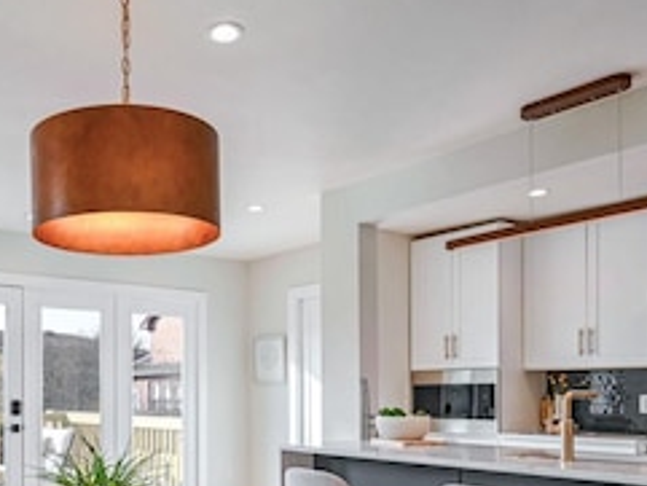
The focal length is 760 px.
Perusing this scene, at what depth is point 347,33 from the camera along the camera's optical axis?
292 cm

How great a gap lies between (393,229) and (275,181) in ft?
2.79

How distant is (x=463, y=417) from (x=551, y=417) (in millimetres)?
526

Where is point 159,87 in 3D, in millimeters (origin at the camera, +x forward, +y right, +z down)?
(3222, -699, -638)

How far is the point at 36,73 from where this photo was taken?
297cm

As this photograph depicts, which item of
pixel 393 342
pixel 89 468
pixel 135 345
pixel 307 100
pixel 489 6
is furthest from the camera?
pixel 135 345

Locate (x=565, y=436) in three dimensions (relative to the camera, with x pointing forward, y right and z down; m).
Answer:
(3.25, 0.94, 0.80)

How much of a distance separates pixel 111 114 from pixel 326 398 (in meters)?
3.32

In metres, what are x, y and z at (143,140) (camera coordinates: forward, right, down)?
(1.74, -0.42, -0.23)

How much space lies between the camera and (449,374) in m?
5.37

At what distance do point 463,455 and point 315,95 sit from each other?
170 cm

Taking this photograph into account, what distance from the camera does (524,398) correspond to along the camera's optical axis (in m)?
5.16

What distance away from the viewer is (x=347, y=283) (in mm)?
4755

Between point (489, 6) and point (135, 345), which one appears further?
point (135, 345)

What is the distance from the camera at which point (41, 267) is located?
5.50 metres

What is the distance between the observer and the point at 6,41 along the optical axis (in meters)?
2.71

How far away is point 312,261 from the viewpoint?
6.48m

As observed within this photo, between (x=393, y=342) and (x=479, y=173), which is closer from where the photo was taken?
(x=479, y=173)

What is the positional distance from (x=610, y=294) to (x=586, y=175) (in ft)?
3.68

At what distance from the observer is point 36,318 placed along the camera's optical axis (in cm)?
542

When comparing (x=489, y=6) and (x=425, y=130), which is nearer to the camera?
(x=489, y=6)

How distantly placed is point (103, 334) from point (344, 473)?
108 inches

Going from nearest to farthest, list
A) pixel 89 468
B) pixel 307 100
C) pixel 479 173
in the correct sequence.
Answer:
pixel 89 468, pixel 307 100, pixel 479 173
